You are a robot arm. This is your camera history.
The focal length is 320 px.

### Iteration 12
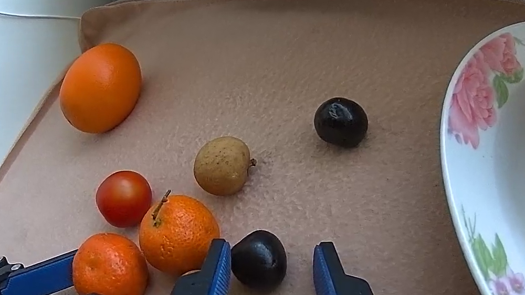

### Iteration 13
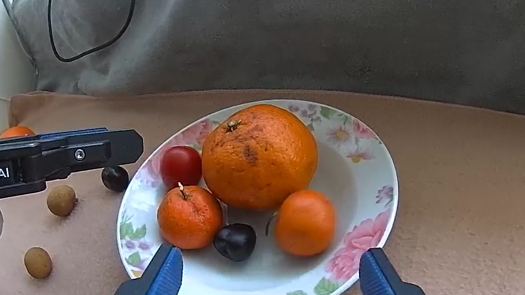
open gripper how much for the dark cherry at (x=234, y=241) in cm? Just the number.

2.3

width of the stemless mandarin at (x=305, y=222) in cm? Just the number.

3.3

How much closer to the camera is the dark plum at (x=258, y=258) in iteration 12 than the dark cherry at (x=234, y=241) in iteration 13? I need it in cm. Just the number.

6.0

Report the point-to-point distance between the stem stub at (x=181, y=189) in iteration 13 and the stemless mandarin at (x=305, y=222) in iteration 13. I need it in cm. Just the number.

7.7

